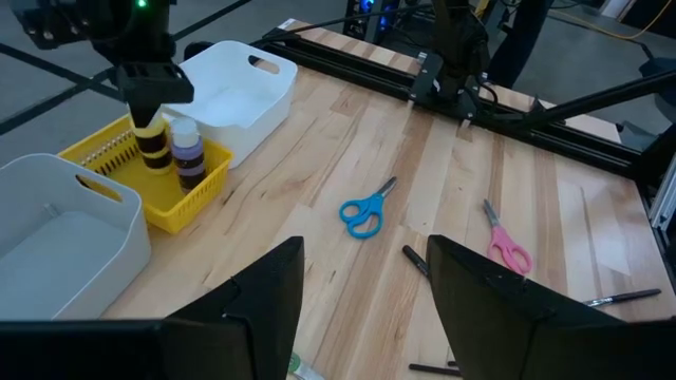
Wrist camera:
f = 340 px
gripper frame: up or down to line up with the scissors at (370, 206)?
To aim directly at the scissors at (370, 206), the end effector must shift, in its own frame, down.
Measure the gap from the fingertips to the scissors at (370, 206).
The fingertips are 344 mm from the scissors at (370, 206).
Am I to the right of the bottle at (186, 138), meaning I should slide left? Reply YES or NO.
YES.
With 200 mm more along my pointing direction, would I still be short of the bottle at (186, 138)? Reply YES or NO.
YES.
